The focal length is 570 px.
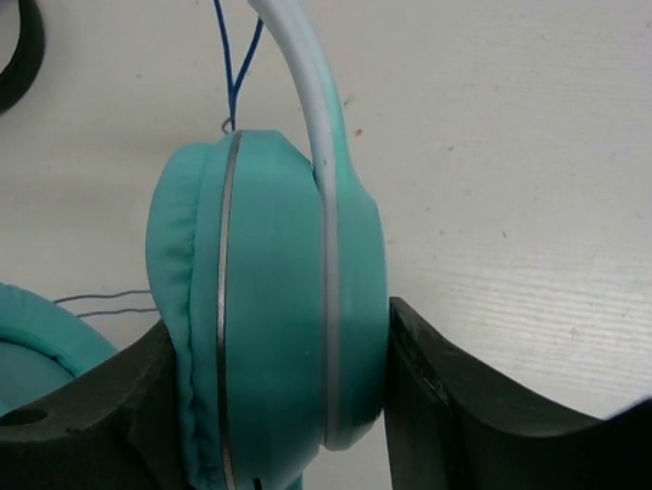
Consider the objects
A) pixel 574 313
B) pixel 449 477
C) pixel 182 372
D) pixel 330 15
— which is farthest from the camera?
pixel 330 15

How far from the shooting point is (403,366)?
0.351 feet

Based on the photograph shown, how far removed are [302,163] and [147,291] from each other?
14.05 inches

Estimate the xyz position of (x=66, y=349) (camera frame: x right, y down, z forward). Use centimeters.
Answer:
(-8.2, 3.3, 17.5)

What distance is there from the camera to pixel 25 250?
1.558 feet

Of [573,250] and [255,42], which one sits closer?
[573,250]

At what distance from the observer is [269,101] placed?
451 millimetres

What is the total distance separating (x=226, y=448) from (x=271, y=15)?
9.6cm

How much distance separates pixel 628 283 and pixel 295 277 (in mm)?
350

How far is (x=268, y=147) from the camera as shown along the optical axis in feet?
0.42

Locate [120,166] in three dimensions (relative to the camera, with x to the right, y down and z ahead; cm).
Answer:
(-17.4, -6.6, 46.8)

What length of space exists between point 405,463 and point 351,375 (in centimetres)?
1.9

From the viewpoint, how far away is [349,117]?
43.8 centimetres

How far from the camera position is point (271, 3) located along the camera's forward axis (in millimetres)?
129

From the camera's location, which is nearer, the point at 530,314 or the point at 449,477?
the point at 449,477

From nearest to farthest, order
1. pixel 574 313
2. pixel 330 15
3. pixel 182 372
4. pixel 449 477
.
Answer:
pixel 449 477
pixel 182 372
pixel 574 313
pixel 330 15

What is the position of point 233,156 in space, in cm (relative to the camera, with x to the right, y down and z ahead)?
(-2.0, -2.0, 12.3)

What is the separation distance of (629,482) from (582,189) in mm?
397

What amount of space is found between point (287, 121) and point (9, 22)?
291mm

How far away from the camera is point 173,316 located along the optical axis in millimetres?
111

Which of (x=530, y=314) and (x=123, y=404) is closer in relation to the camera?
(x=123, y=404)

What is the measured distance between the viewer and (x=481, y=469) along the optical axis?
0.07 meters

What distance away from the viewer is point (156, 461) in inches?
3.51
